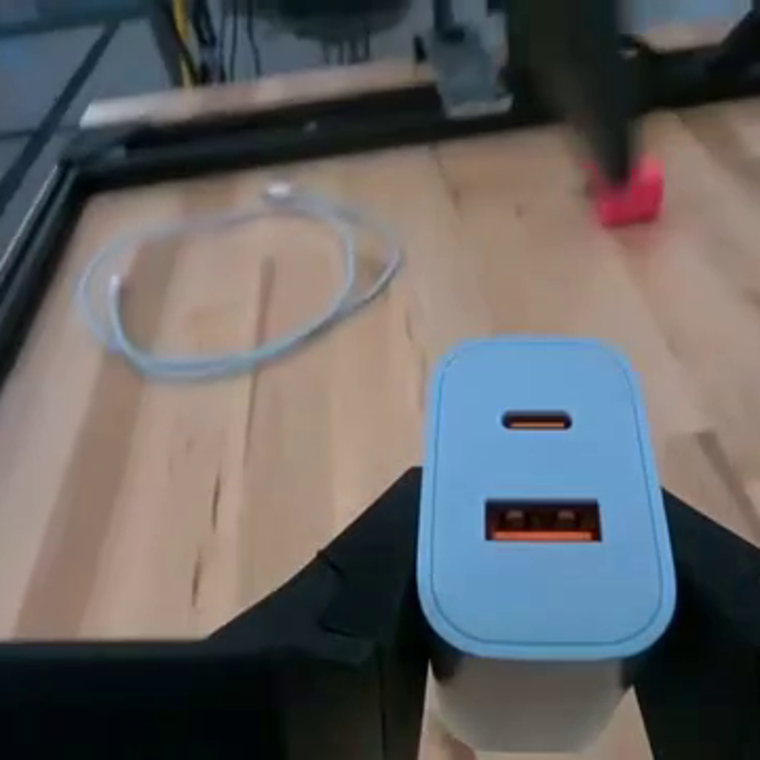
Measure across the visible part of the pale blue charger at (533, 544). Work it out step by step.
Actual span ≈ 2.7 cm
Endpoints: (421, 544), (668, 544)
Span in pixels = 668 - 421 = 247 px
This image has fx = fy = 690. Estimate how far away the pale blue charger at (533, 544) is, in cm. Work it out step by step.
Depth = focal length × actual span / span in pixels = 690 × 2.7 / 247 = 7.5 cm
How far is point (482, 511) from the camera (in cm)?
7.8
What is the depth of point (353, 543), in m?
0.077
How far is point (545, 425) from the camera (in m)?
0.088
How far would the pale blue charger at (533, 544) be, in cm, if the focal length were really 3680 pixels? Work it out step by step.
Depth = focal length × actual span / span in pixels = 3680 × 2.7 / 247 = 40.2 cm
